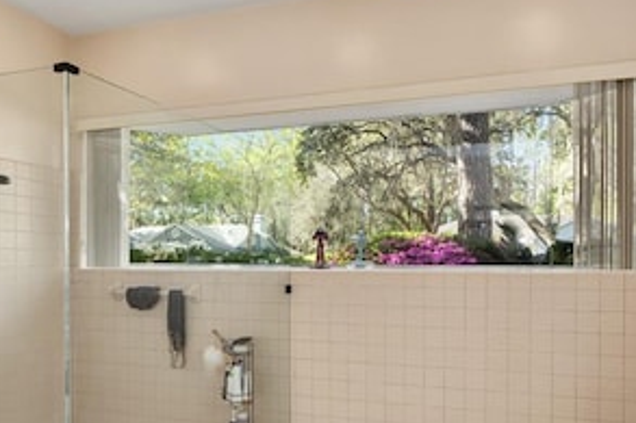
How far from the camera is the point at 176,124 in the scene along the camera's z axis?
254 centimetres

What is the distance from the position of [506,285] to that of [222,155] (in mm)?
1544

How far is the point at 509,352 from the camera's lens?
2119 mm

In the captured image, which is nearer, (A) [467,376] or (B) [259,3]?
(A) [467,376]

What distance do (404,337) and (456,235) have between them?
564 mm

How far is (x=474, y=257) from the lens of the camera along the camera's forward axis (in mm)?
2381

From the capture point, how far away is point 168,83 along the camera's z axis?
2.90 metres

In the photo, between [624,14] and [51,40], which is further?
[51,40]

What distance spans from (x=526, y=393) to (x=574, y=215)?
0.82 m

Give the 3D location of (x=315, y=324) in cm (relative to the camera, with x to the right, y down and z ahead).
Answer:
(0, 58, 246)

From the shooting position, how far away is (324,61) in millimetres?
2556

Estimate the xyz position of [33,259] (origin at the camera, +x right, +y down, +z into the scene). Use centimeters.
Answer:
(-102, 19, 189)

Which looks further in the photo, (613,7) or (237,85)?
(237,85)

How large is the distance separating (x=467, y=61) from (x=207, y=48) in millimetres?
1370

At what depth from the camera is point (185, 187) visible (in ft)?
7.96

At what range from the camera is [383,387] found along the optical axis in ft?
7.58

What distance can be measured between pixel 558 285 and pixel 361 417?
1101mm

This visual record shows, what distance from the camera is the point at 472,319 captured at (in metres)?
2.19

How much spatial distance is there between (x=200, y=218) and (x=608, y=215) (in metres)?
1.84

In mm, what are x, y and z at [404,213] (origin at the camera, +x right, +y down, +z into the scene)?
(453, 28, 2550)

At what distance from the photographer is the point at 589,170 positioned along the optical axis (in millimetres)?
2137
